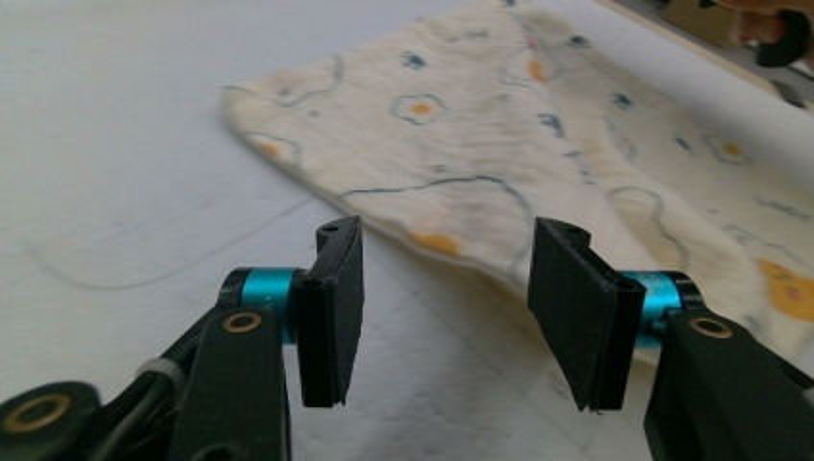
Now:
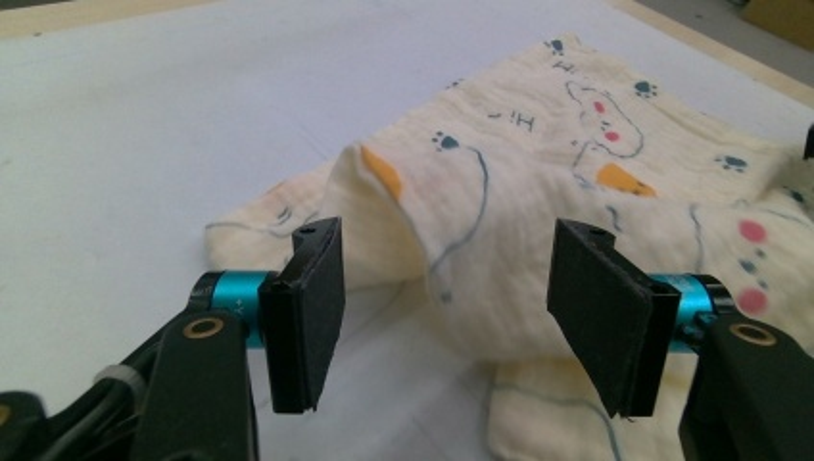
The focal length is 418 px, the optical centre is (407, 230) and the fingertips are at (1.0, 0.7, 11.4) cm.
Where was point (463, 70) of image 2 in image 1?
[425, 12]
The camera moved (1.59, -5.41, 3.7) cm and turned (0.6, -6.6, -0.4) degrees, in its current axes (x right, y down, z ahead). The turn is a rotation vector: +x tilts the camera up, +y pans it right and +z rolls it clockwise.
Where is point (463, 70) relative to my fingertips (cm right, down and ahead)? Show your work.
Match in image 1: (425, 12)
Lens distortion: small
Without the rotation = (425, 12) rotated by (-0.6, 6.6, 0.4) degrees = (475, 15)
Shift in y = 15 - 70 = -55 px
Pixels from centre = 15 - 230 = -215 px
Depth = (focal length * move down - pixels from centre * move ahead) / shift = (418 * (-5.41) - (-215) * 3.7) / (-55) = (-2261.38 - (-795.5)) / (-55) = -1465.88 / (-55) = 26.7 cm
Right of the camera = (x - centre x) * depth / focal length = (463 - 407) * 26.7 / 418 = 3.6 cm
Down from the camera = (y - centre y) * depth / focal length = (70 - 230) * 26.7 / 418 = -10.2 cm
Offset = (right, down, depth) - fingertips = (3.6, -10.2, 26.7) - (1.0, 0.7, 11.4) = (2.6, -10.9, 15.3) cm
Between the fingers? no
